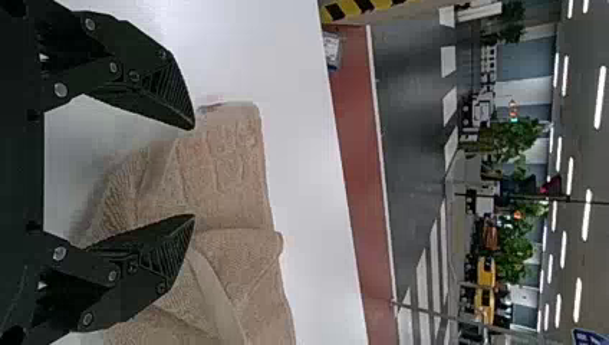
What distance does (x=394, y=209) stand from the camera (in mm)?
3535

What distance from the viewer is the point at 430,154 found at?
504.2 centimetres

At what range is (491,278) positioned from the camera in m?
8.147

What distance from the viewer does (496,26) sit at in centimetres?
1217.7

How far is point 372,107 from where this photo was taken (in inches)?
115.15

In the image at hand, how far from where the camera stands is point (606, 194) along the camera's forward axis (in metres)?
5.920

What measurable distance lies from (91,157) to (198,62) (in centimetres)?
11.5

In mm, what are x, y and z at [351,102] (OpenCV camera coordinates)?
(376, -554, 2522)

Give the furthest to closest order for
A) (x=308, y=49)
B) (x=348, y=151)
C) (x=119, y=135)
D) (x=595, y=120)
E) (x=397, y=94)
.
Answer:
(x=595, y=120) > (x=397, y=94) > (x=348, y=151) > (x=308, y=49) > (x=119, y=135)

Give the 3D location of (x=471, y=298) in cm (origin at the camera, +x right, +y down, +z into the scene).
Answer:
(403.6, 307.2, 745.0)

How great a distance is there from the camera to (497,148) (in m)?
7.814

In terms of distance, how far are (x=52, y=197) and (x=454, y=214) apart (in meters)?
7.888

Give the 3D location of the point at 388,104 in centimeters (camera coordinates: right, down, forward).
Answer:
(88.5, -70.7, 328.3)

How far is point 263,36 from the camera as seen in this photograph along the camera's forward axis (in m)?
0.329

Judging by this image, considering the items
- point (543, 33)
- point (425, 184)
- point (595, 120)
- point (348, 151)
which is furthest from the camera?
point (543, 33)

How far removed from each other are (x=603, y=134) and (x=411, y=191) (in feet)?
16.849

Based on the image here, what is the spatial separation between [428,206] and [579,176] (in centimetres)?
582.2

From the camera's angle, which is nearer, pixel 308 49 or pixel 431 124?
pixel 308 49

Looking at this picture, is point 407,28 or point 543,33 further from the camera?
point 543,33

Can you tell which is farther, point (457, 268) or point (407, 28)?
point (457, 268)

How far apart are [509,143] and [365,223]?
22.826ft

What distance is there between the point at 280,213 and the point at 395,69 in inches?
137.47

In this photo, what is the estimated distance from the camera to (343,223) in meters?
0.489
